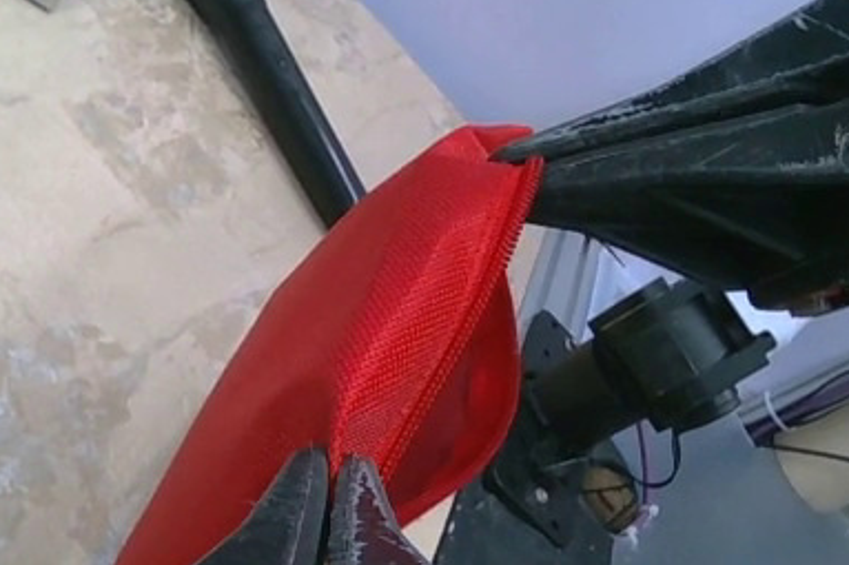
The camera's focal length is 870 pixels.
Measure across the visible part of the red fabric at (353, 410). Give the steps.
Actual size ~ 6.2 cm
Opposite edges: (245, 342), (464, 480)
Apparent size = sqrt((464 - 245)**2 + (480 - 342)**2) = 259 px
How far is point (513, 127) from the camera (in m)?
0.213
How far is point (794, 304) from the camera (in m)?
0.225
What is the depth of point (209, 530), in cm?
15.5
